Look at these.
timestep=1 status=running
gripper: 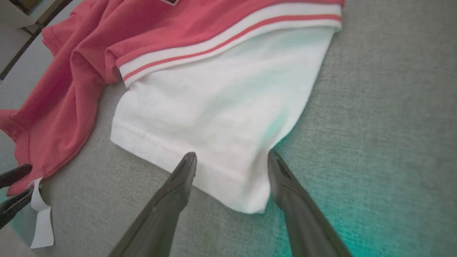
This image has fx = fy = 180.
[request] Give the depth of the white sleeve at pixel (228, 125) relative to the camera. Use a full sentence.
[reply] The depth of the white sleeve at pixel (228, 125) is 10.9 centimetres.
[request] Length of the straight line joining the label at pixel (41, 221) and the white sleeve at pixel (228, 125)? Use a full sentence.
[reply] The vector from the label at pixel (41, 221) to the white sleeve at pixel (228, 125) has a length of 20.4 centimetres.
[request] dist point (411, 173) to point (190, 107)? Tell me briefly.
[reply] Straight-line distance, point (411, 173) to point (190, 107): 12.4 centimetres.
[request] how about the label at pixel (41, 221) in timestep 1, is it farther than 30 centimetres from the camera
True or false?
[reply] false
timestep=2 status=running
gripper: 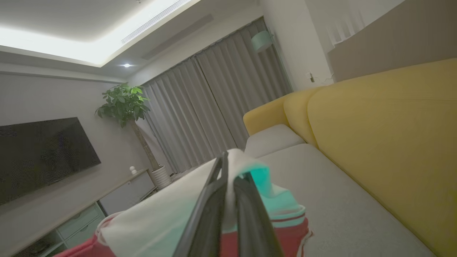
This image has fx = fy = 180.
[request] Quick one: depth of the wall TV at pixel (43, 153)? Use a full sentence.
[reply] The z-distance from the camera to the wall TV at pixel (43, 153) is 180.7 centimetres.
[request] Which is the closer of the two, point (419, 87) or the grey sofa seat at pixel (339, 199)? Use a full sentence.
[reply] Of point (419, 87) and the grey sofa seat at pixel (339, 199), the shallower in depth is point (419, 87).
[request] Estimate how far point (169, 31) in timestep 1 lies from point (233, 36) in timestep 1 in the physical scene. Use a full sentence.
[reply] The 3D distance between point (233, 36) in timestep 1 and point (169, 31) in timestep 1 comes to 6.1 centimetres.
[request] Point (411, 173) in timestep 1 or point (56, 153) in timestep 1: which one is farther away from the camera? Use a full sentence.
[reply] Between point (411, 173) in timestep 1 and point (56, 153) in timestep 1, the object deeper in the scene is point (56, 153) in timestep 1.
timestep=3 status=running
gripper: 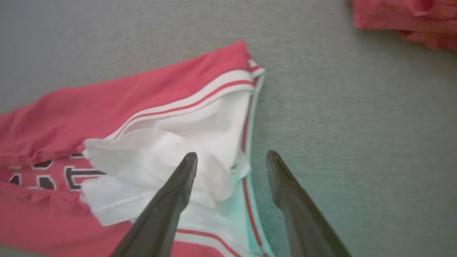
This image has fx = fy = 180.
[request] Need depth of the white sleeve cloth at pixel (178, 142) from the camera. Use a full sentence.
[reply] Seen from the camera, the white sleeve cloth at pixel (178, 142) lies at a depth of 13.5 centimetres.
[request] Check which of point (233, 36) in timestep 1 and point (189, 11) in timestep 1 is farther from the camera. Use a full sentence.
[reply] When point (233, 36) in timestep 1 and point (189, 11) in timestep 1 are compared by camera distance, the farther is point (189, 11) in timestep 1.
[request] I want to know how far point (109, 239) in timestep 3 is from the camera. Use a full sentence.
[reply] The range from the camera to point (109, 239) in timestep 3 is 15.8 centimetres.
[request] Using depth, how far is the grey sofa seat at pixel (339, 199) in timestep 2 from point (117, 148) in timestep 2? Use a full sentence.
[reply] Point (117, 148) in timestep 2 lies at a distance from the grey sofa seat at pixel (339, 199) in timestep 2 of about 307.8 centimetres.
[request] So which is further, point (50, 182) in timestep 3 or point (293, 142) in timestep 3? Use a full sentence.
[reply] Of point (50, 182) in timestep 3 and point (293, 142) in timestep 3, the more remote from the camera is point (50, 182) in timestep 3.
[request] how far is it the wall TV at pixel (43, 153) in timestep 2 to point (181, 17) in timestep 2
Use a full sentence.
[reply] The estimated distance from point (181, 17) in timestep 2 to the wall TV at pixel (43, 153) in timestep 2 is 258.0 centimetres.
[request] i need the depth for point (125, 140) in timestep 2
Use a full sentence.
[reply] From where the picture was taken, point (125, 140) in timestep 2 is about 298.6 centimetres away.
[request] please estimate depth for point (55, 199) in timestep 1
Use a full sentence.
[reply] Point (55, 199) in timestep 1 sits 15.8 centimetres from the camera.
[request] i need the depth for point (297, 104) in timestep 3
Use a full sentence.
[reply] The depth of point (297, 104) in timestep 3 is 14.4 centimetres.
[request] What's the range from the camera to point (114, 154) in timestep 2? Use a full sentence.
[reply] The picture puts point (114, 154) in timestep 2 at a depth of 268.7 centimetres.
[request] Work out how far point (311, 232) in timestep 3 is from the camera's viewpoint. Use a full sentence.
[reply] Point (311, 232) in timestep 3 has a depth from the camera of 6.1 centimetres.
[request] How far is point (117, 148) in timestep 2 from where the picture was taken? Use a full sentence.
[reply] The scene depth at point (117, 148) in timestep 2 is 278.7 centimetres.
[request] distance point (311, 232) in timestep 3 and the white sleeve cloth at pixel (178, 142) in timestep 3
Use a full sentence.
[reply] Measured point to point, point (311, 232) in timestep 3 and the white sleeve cloth at pixel (178, 142) in timestep 3 are 10.5 centimetres apart.
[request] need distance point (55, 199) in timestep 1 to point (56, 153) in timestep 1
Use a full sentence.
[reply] The straight-line distance between point (55, 199) in timestep 1 and point (56, 153) in timestep 1 is 4.4 centimetres.
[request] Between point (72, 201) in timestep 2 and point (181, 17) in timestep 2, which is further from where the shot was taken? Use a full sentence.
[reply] Between point (181, 17) in timestep 2 and point (72, 201) in timestep 2, the more distant from the lens is point (181, 17) in timestep 2.
